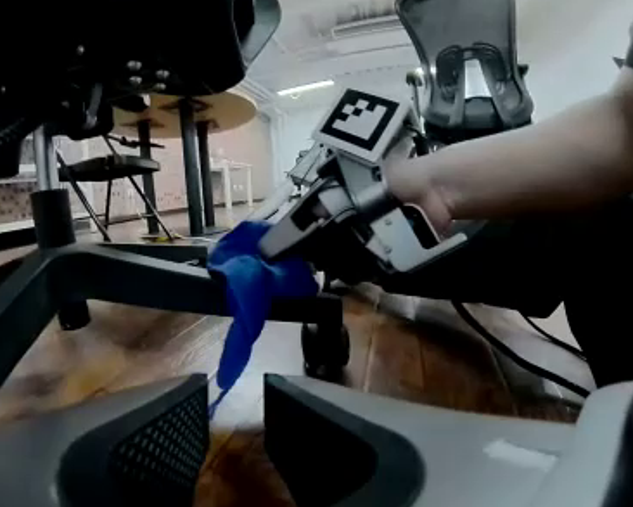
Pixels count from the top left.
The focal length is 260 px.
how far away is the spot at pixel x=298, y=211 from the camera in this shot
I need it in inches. 9.3 inches
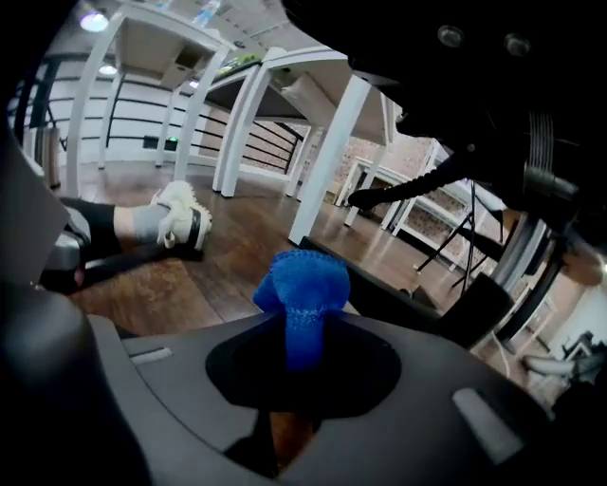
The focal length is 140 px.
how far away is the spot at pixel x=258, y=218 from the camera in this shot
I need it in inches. 23.9 inches
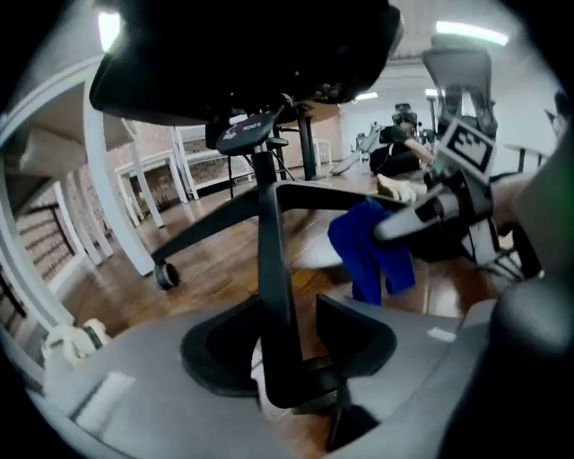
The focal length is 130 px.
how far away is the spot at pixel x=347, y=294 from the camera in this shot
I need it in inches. 8.0 inches
